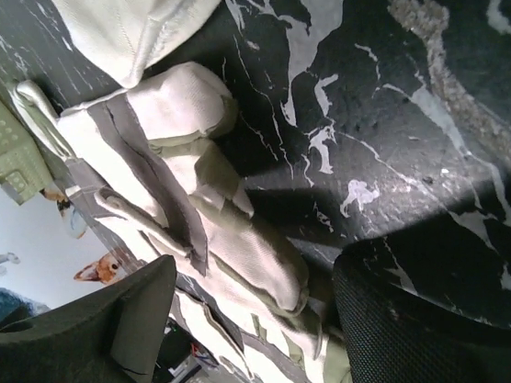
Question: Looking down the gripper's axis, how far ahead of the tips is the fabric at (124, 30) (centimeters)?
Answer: That'd be 5.7 cm.

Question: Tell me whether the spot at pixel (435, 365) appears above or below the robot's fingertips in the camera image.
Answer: In the camera image, the spot at pixel (435, 365) is below the robot's fingertips.

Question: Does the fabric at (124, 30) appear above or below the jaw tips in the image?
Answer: The fabric at (124, 30) appears above the jaw tips in the image.

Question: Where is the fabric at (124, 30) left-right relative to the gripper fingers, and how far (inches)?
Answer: 1.9 in left, approximately.

